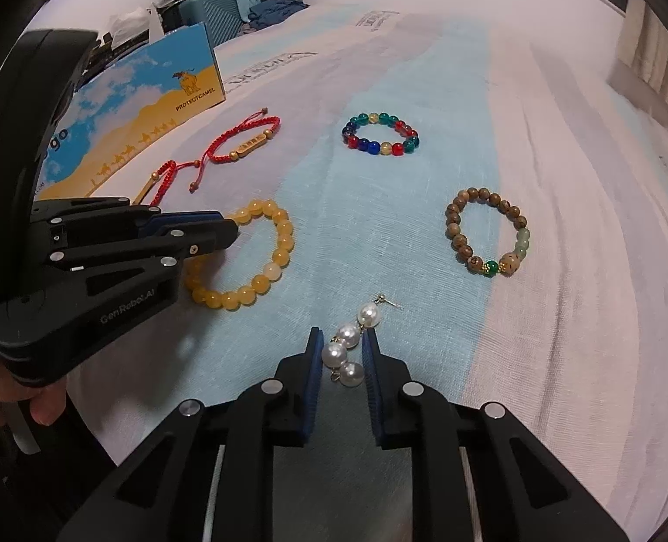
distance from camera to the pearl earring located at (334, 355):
0.117 metres
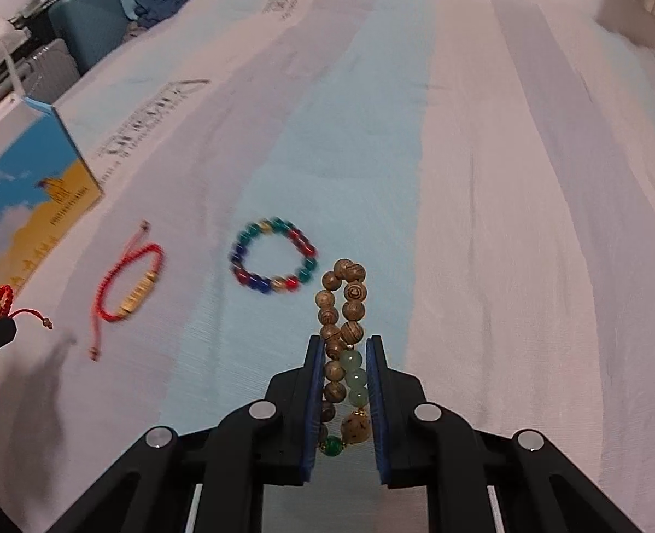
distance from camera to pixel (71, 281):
0.240 metres
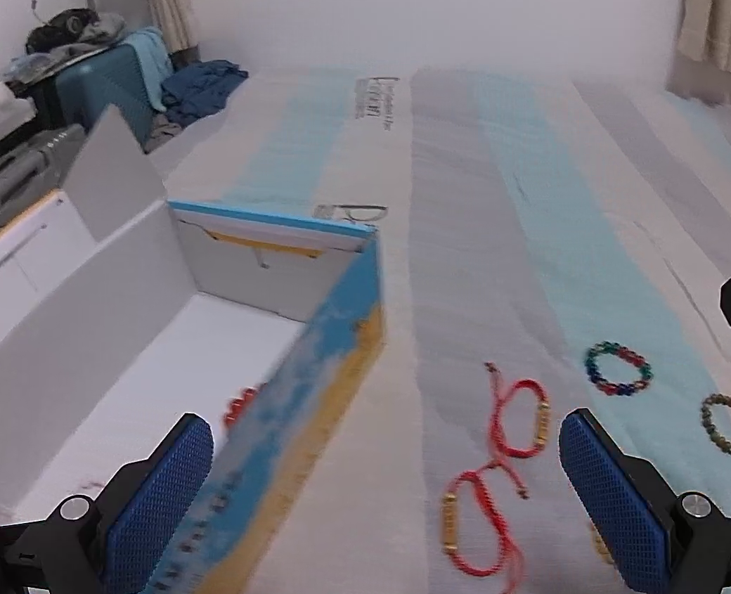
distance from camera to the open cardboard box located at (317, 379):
0.272 metres
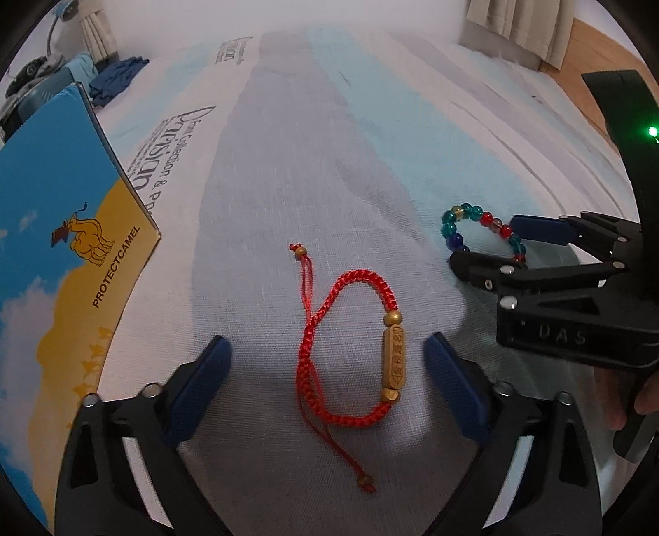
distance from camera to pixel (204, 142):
0.217 metres
